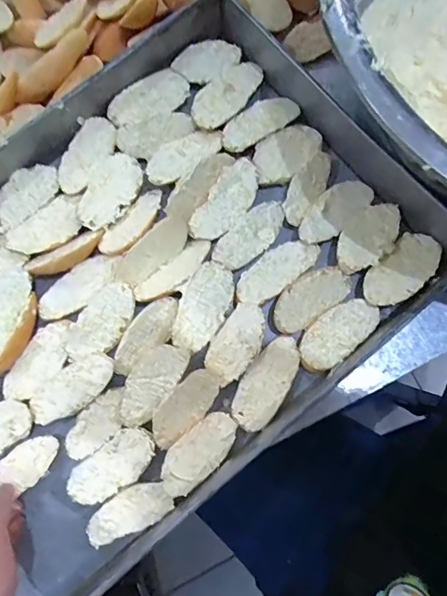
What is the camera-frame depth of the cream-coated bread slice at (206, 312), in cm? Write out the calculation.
Opposite edges: (221, 265), (184, 348)
Actual size across the line of sight ≈ 8.6 cm
Apparent size = √((221 − 184)² + (348 − 265)²) = 91 px
Focal length ≈ 450 px
Distance = focal length × actual size / apparent size = 450 × 8.6 / 91 = 42.5 cm
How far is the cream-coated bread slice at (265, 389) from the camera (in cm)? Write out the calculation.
Opposite edges: (294, 340), (239, 427)
Actual size across the line of sight ≈ 9.6 cm
Apparent size = √((294 − 239)² + (427 − 340)²) = 103 px
Distance = focal length × actual size / apparent size = 450 × 9.6 / 103 = 41.9 cm
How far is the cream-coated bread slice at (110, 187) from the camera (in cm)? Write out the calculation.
Opposite edges: (128, 155), (90, 229)
Actual size across the line of sight ≈ 8.3 cm
Apparent size = √((128 − 90)² + (229 − 155)²) = 83 px
Distance = focal length × actual size / apparent size = 450 × 8.3 / 83 = 45.0 cm
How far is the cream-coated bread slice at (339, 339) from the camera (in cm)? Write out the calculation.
Opposite edges: (303, 365), (367, 303)
Actual size across the line of sight ≈ 8.7 cm
Apparent size = √((367 − 303)² + (365 − 303)²) = 89 px
Distance = focal length × actual size / apparent size = 450 × 8.7 / 89 = 44.0 cm
